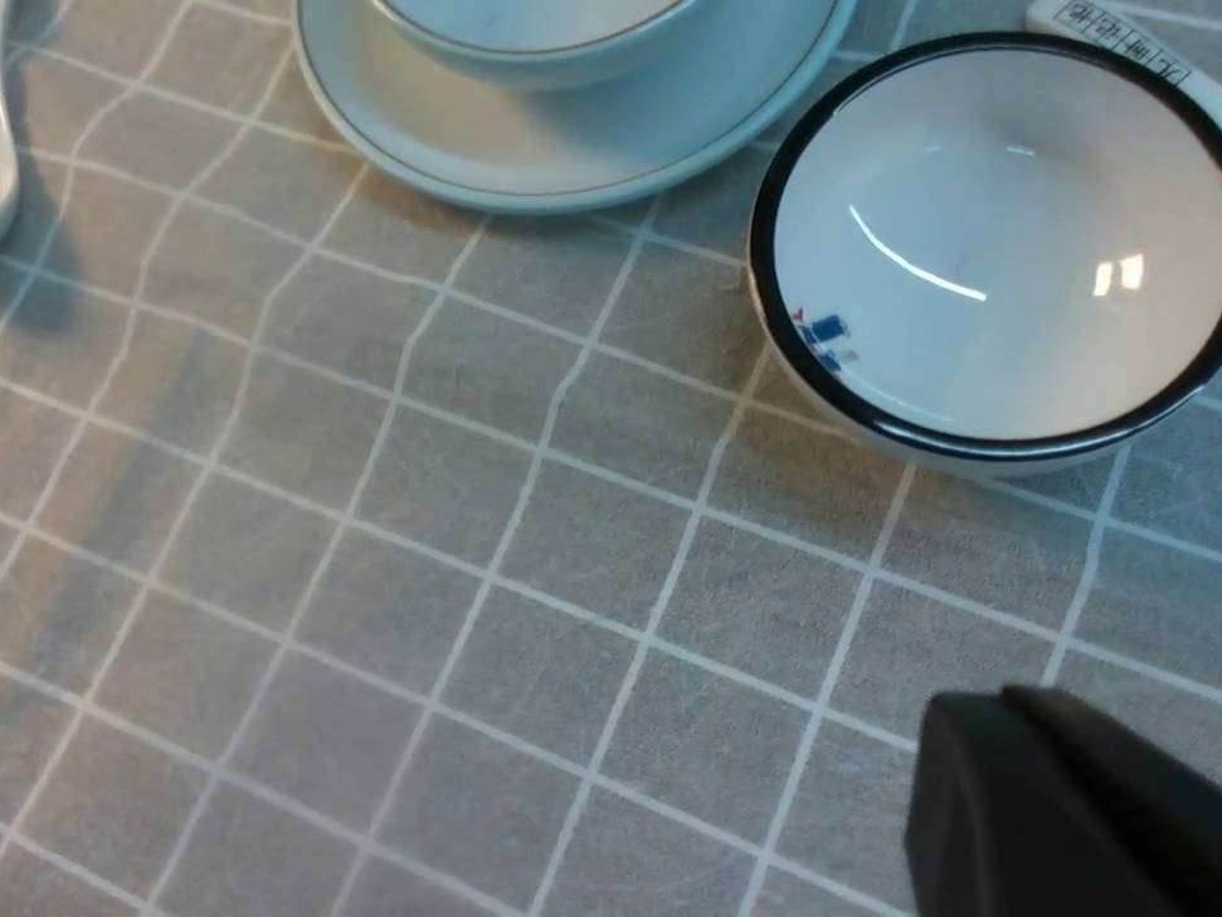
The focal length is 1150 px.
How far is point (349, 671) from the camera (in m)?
0.326
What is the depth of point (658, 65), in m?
0.351
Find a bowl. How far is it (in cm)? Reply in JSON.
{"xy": [1006, 250], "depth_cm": 30.1}
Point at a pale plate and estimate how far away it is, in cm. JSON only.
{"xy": [502, 150], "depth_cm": 35.6}
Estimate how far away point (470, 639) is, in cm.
32.2
